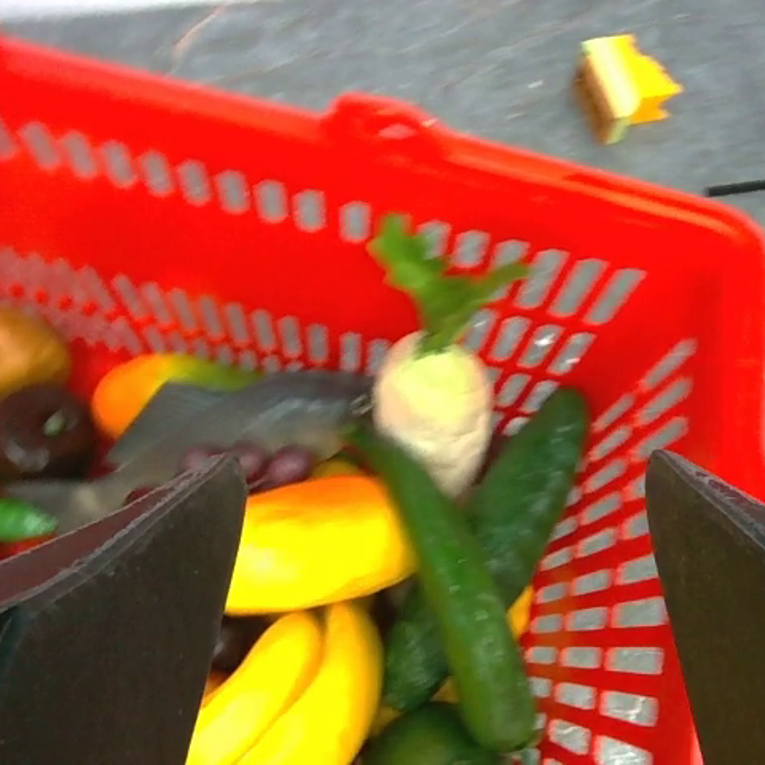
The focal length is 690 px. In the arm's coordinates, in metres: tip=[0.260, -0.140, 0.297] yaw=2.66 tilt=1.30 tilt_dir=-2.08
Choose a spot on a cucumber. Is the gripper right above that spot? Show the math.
Cucumber: pixel (458, 588)
Where the gripper would land: (410, 586)
Gap right in the image: about 0.018 m
Gap up in the image: about -0.005 m
Image right, in the arm's axes = (cos(yaw), sin(yaw)) = (cos(2.66), sin(2.66)) = (-0.886, 0.463)
Image up, in the arm's axes = (-sin(yaw), cos(yaw)) = (-0.463, -0.886)
Move = gap right * image right + gap up * image up = 0.018 * (-0.886, 0.463) + (-0.005) * (-0.463, -0.886) = (-0.014, 0.013) m
Goal = tip + move = (0.260, -0.140) + (-0.014, 0.013) = (0.246, -0.127) m
Length of the move = sqrt((-0.014)^2 + 0.013^2) = 0.019 m
Lined up (within 0.02 m)? 0.019 < 0.02, so yes
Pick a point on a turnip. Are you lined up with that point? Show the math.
Turnip: pixel (434, 389)
Where the gripper would land: (410, 586)
Gap right in the image: about 0.007 m
Gap up in the image: about 0.076 m
Image right, in the arm's axes = (cos(yaw), sin(yaw)) = (cos(2.66), sin(2.66)) = (-0.886, 0.463)
Image up, in the arm's axes = (-sin(yaw), cos(yaw)) = (-0.463, -0.886)
Move = gap right * image right + gap up * image up = 0.007 * (-0.886, 0.463) + 0.076 * (-0.463, -0.886) = (-0.041, -0.064) m
Goal = tip + move = (0.260, -0.140) + (-0.041, -0.064) = (0.219, -0.204) m
Length of the move = sqrt((-0.041)^2 + (-0.064)^2) = 0.076 m
Lined up (within 0.02 m)? 0.076 >= 0.02, so no
